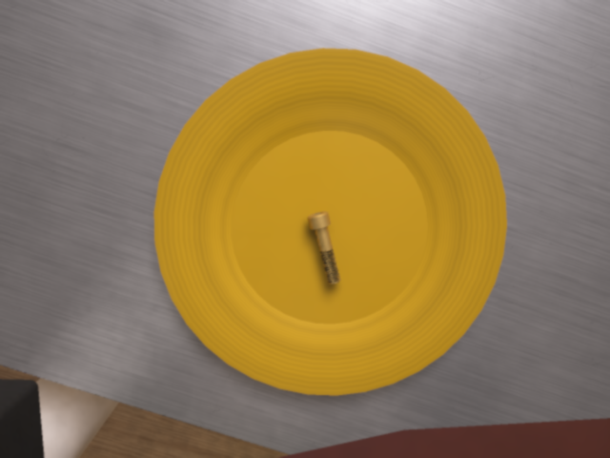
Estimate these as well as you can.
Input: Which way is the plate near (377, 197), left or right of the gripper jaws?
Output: right
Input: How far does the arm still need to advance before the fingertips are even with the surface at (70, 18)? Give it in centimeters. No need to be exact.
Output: 27 cm
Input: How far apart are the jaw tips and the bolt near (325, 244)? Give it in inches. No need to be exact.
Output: 10 in
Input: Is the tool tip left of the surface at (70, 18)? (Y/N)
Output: N
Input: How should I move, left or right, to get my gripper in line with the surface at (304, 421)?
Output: left
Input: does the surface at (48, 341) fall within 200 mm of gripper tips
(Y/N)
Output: N
